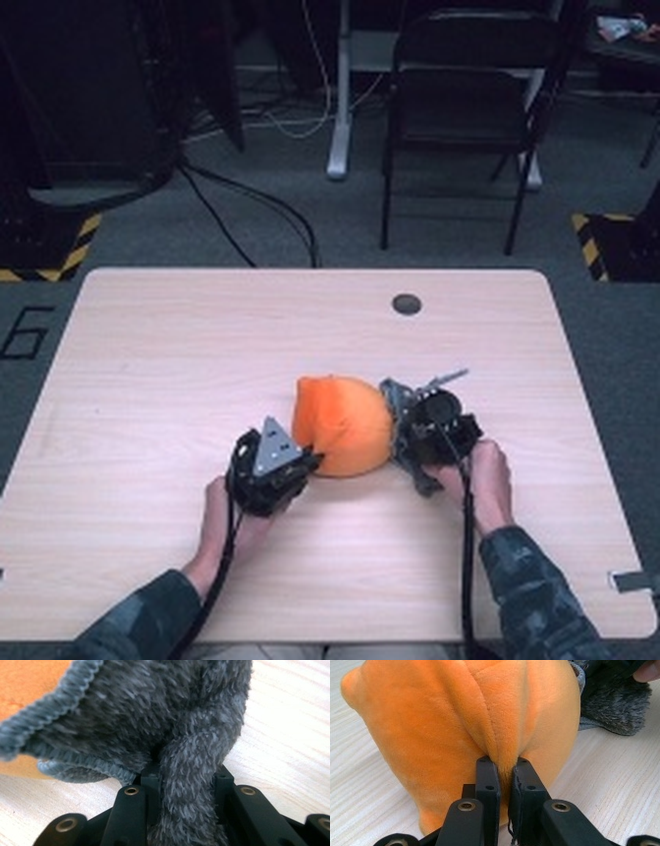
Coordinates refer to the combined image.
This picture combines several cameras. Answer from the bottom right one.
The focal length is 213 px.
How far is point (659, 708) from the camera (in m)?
0.21
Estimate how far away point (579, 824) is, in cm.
6.2
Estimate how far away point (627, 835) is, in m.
0.13
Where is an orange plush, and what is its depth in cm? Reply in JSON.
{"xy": [472, 709], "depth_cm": 8.9}
